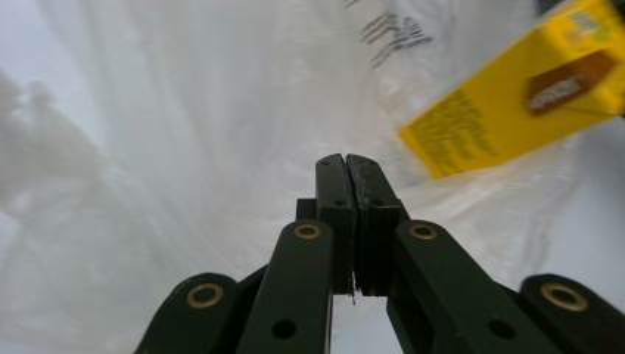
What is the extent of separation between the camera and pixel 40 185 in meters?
0.125

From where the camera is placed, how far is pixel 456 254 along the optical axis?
2.54 inches

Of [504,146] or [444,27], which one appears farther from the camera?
[444,27]

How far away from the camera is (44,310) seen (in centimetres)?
11.4

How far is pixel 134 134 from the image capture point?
144 millimetres

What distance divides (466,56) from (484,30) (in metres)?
0.048

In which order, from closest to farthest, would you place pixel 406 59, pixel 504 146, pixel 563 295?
pixel 563 295
pixel 504 146
pixel 406 59

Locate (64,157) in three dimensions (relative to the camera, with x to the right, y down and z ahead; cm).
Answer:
(-10.3, -0.8, 13.2)

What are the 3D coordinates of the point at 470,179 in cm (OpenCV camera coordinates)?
(10.6, 0.1, 21.3)

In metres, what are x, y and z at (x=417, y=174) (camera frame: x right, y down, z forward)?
(0.065, -0.002, 0.197)

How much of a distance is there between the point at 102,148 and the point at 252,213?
0.232 feet

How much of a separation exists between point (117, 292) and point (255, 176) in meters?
0.074

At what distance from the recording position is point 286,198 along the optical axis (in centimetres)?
16.0

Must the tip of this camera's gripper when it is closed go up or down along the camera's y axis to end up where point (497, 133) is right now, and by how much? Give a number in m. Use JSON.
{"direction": "up", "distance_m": 0.023}

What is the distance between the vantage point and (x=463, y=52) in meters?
0.257

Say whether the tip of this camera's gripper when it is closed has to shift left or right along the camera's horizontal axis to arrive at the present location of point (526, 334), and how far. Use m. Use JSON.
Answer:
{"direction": "right", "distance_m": 0.022}

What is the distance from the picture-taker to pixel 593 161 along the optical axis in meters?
0.278

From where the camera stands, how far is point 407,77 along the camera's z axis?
0.223m

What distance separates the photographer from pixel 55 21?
149 mm

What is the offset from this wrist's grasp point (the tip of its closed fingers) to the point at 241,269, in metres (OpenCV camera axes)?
(-0.042, 0.039, 0.031)

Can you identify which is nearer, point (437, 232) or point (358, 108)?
point (437, 232)

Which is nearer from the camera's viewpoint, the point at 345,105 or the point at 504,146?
the point at 504,146

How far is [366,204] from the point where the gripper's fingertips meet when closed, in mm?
31

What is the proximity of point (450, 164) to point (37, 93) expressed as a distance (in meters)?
0.205

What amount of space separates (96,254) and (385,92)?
18.0cm

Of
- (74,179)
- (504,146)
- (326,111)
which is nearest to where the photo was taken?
(74,179)

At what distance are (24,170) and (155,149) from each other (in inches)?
1.88
